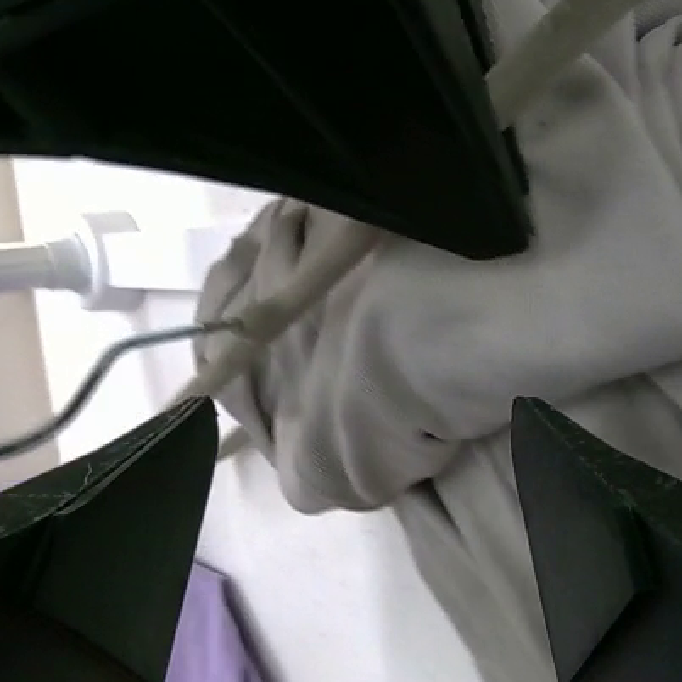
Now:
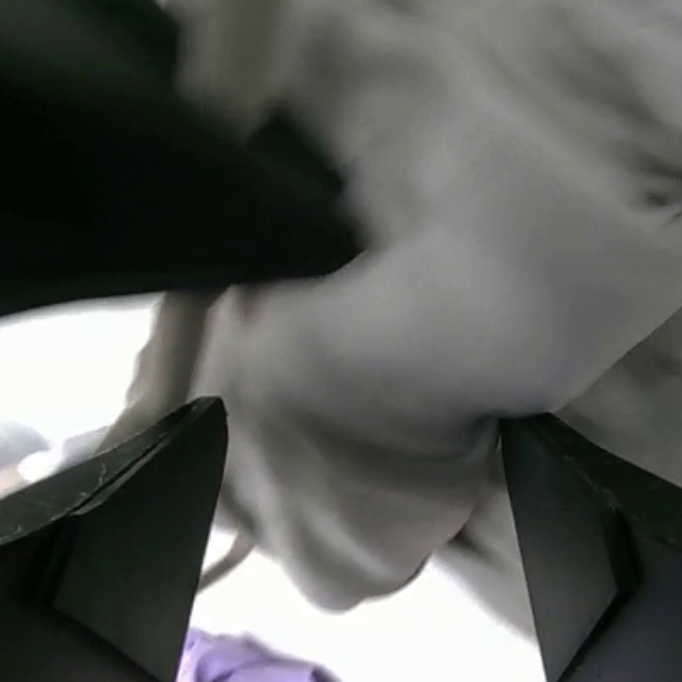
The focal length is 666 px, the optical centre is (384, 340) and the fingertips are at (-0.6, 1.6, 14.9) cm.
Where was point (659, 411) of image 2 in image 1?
[629, 424]
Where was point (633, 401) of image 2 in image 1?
[606, 413]
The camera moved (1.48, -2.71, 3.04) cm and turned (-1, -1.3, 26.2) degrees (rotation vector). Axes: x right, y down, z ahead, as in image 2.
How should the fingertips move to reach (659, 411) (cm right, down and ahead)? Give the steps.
Match in image 1: (629, 424)
Lens distortion: small
Without the rotation = (629, 424) rotated by (1, 1.3, -26.2) degrees = (655, 292)
Shift in y = 292 - 411 = -119 px
Pixels from centre = 292 - 340 = -48 px
Depth = (focal length * move down - pixels from centre * move ahead) / shift = (666 * (-2.71) - (-48) * 3.04) / (-119) = (-1804.86 - (-145.92)) / (-119) = -1658.94 / (-119) = 13.9 cm
Right of the camera = (x - centre x) * depth / focal length = (659 - 384) * 13.9 / 666 = 5.7 cm
Down from the camera = (y - centre y) * depth / focal length = (411 - 340) * 13.9 / 666 = 1.5 cm
Offset = (right, down, depth) - fingertips = (5.7, 1.5, 13.9) - (-0.6, 1.6, 14.9) = (6.3, -0.1, -1.0) cm
Between the fingers? no
